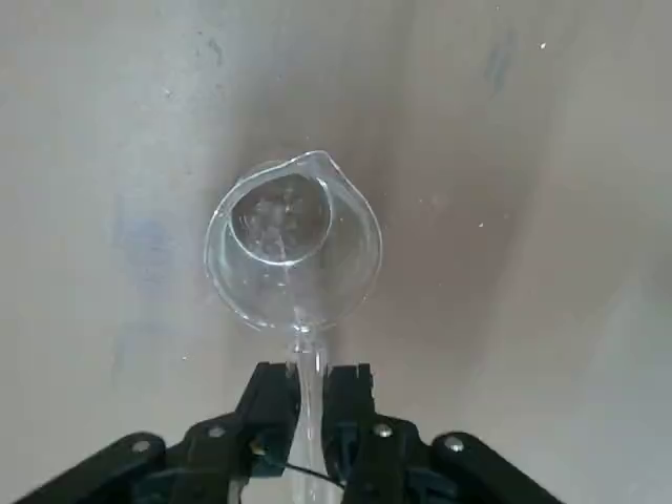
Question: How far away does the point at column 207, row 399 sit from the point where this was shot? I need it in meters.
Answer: 0.298 meters.

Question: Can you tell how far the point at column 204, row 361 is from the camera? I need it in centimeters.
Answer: 28.9 centimeters.

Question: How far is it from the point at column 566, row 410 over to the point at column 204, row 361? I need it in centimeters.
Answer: 32.5 centimeters.

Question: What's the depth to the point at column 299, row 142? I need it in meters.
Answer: 0.259 meters.

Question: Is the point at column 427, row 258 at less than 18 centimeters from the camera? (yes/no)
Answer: No.

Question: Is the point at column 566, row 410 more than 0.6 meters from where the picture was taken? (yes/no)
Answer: No.

